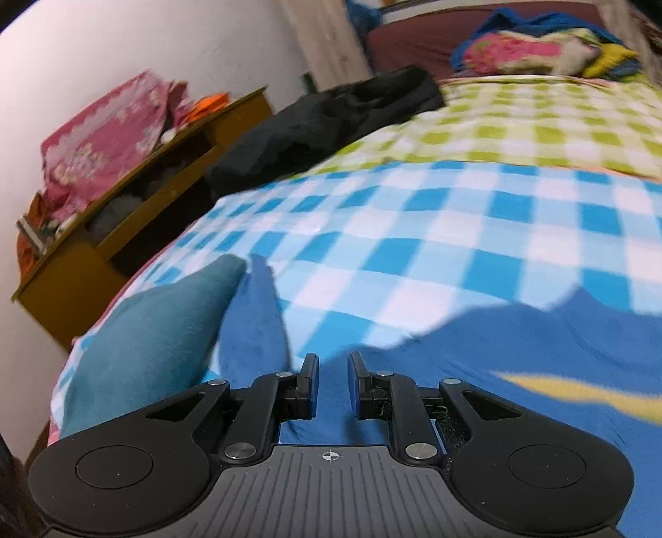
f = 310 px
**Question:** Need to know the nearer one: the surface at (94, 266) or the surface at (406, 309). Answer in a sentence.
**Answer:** Of the surface at (94, 266) and the surface at (406, 309), the one in front from the camera's view is the surface at (406, 309).

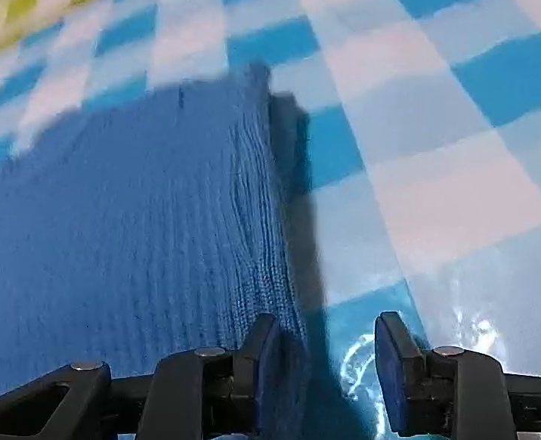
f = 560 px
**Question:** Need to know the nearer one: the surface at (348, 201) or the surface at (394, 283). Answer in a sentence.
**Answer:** Of the surface at (348, 201) and the surface at (394, 283), the one in front from the camera's view is the surface at (394, 283).

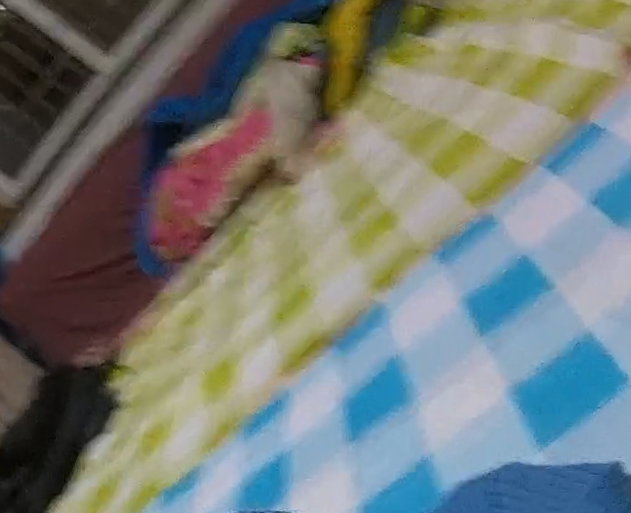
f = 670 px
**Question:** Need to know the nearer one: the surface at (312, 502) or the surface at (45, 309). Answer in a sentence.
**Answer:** Of the surface at (312, 502) and the surface at (45, 309), the one in front from the camera's view is the surface at (312, 502).

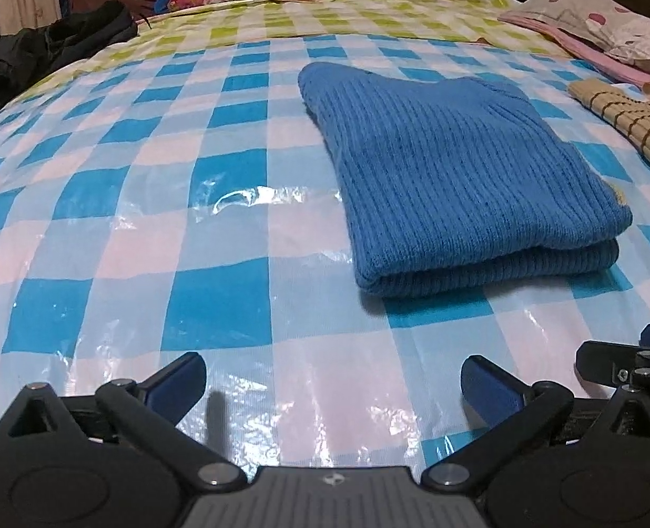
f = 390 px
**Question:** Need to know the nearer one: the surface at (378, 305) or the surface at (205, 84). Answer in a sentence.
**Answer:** Of the surface at (378, 305) and the surface at (205, 84), the one in front from the camera's view is the surface at (378, 305).

